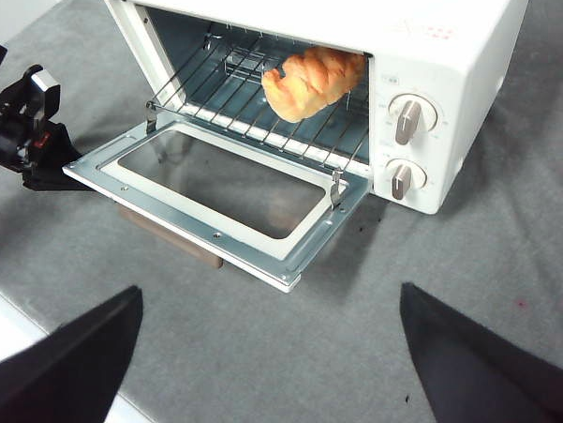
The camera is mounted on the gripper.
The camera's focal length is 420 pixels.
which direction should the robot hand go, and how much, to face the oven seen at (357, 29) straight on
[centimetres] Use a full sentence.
The end effector points straight at the oven seen at (357, 29) after shifting 6.3 cm to the right and 7.4 cm up.
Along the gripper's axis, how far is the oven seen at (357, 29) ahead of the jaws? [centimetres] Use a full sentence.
Moving straight along its axis, the tool tip reaches the level of the oven seen at (357, 29) after 22.9 cm.
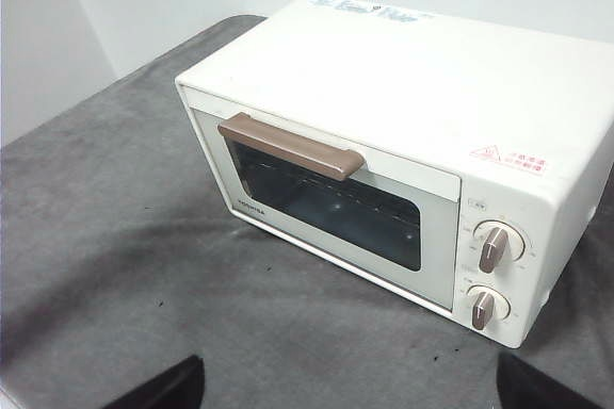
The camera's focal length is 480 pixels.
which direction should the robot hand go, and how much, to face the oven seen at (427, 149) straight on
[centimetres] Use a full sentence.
The end effector points straight at the oven seen at (427, 149) after shifting 5.5 cm to the right and 1.8 cm up.
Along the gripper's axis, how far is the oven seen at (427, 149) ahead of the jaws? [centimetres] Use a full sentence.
Moving straight along its axis, the tool tip reaches the level of the oven seen at (427, 149) after 23.8 cm.
